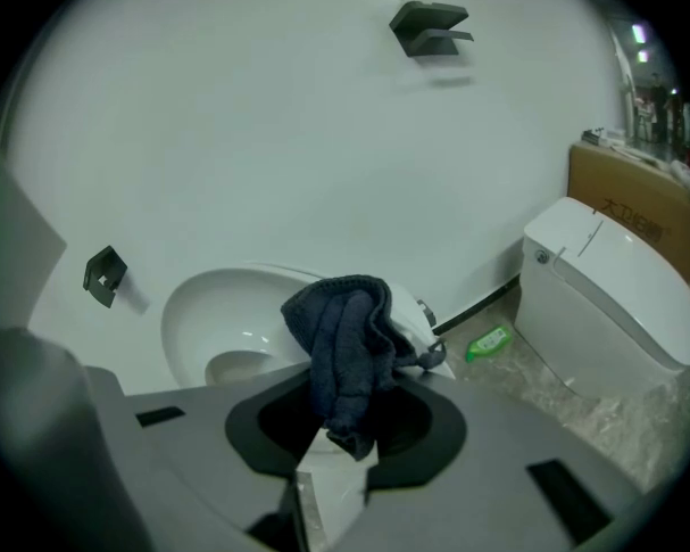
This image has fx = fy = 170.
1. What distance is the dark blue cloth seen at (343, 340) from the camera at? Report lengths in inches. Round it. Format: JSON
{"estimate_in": 4}
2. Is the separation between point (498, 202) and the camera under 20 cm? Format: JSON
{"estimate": false}
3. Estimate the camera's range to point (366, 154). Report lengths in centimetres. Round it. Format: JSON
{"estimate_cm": 33}
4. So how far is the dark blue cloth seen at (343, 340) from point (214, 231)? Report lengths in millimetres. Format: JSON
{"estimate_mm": 442}
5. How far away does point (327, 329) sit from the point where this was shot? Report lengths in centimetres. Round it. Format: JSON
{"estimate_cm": 9}
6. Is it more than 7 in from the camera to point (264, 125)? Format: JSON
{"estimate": true}
